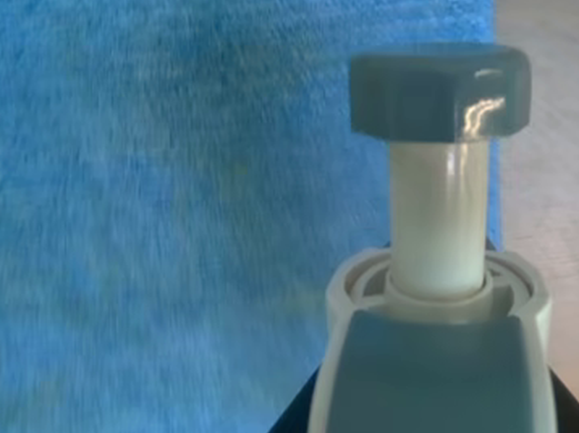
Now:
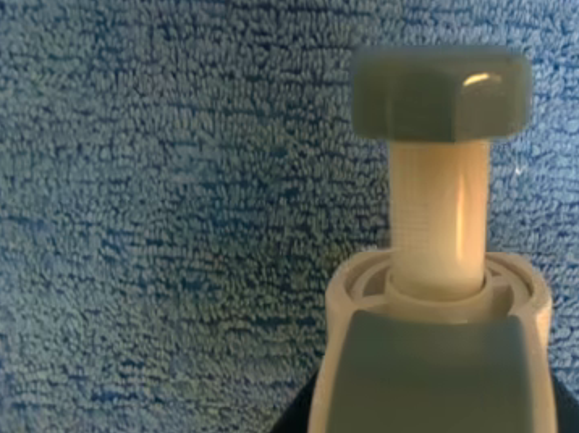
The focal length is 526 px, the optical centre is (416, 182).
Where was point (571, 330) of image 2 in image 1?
hidden
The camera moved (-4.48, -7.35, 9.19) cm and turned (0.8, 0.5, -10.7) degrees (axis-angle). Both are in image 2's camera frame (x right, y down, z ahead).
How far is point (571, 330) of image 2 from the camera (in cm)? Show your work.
Match in image 1: hidden, so can't triangulate
Depth by eye ≈ 12.1 cm
